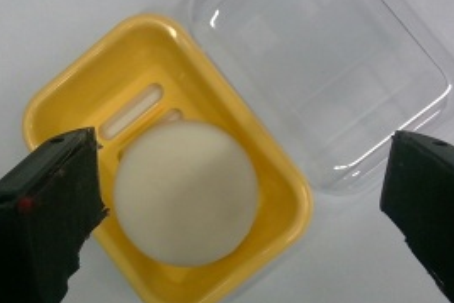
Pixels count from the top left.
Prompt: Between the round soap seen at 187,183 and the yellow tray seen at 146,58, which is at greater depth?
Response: The yellow tray.

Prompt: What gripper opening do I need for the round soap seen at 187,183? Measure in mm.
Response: About 62 millimetres.

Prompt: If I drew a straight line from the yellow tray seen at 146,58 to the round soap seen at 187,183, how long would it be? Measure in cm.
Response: About 7.6 centimetres.

